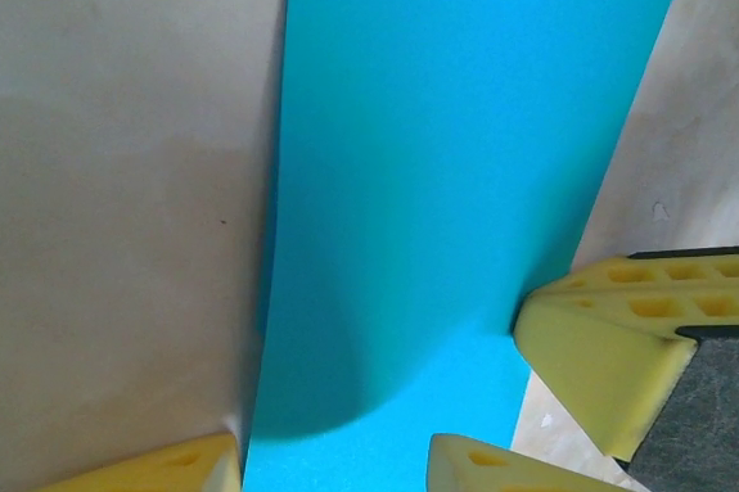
<question>Determine how far the end effector tips are from the teal paper sheet at column 456, row 98.
[A] 7 cm
[B] 15 cm
[C] 10 cm
[D] 5 cm</question>
<answer>A</answer>
